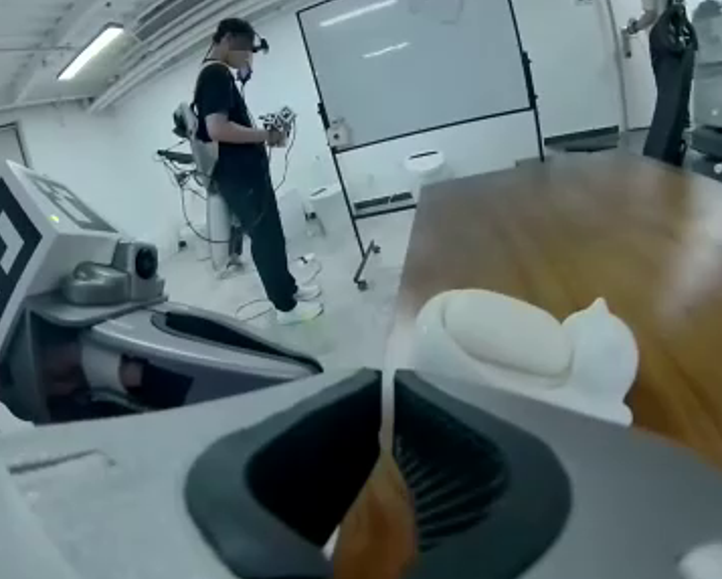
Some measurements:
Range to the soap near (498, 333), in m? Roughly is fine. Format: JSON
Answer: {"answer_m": 0.2}
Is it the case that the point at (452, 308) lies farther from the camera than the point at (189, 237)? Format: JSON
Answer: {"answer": false}
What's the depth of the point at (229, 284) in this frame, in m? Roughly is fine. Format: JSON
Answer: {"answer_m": 2.6}
